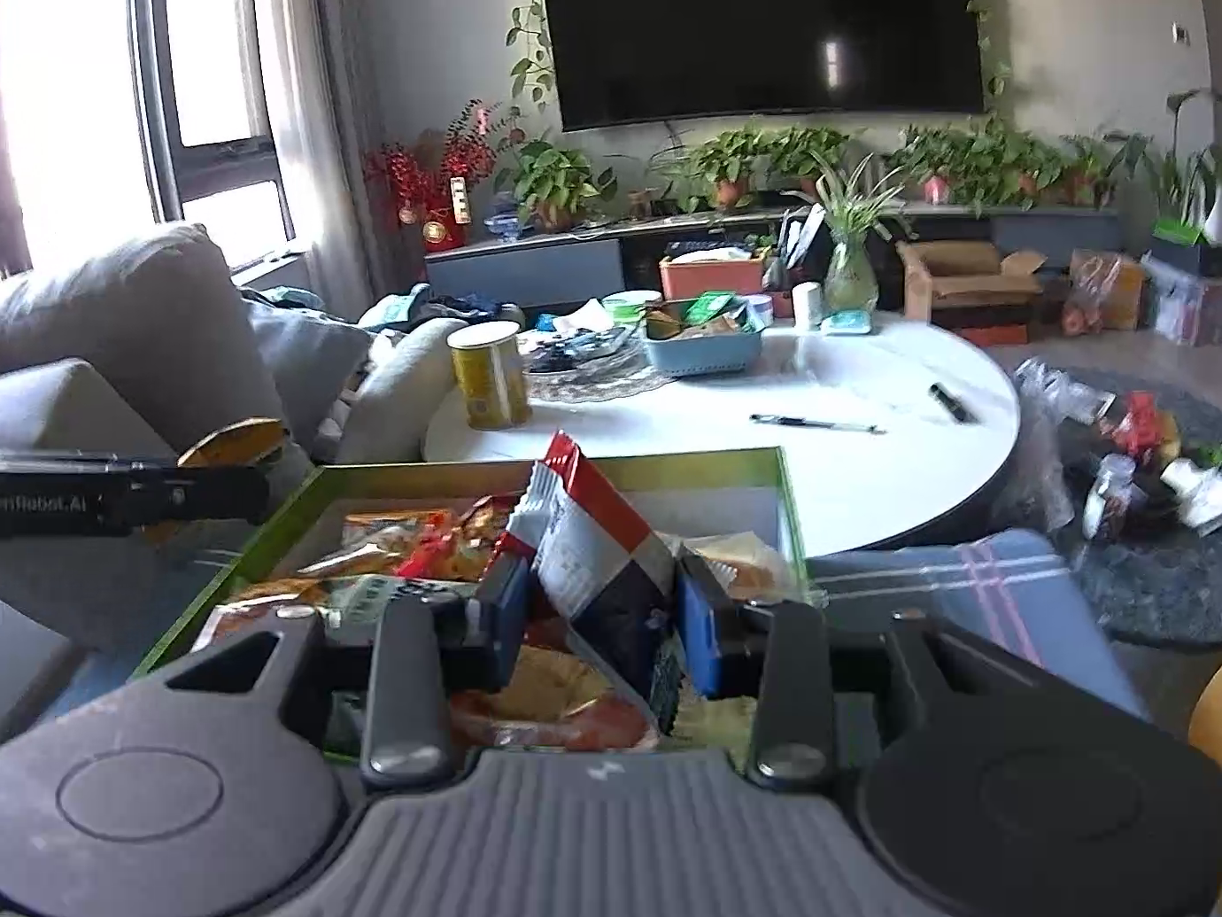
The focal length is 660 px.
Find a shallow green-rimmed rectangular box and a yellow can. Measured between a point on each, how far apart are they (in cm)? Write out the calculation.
Shallow green-rimmed rectangular box: at (714, 493), depth ≈ 35.2 cm
Yellow can: at (487, 348), depth ≈ 77.8 cm
Offset in the image plane ≈ 23.0 cm
Depth offset = 77.8 - 35.2 = 42.6 cm
Distance = √(offset in the image plane² + depth offset²) = √(23.0² + 42.6²) = 48.4 cm
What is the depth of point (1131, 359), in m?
1.632
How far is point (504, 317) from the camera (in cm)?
160.4
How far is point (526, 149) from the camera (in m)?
2.093
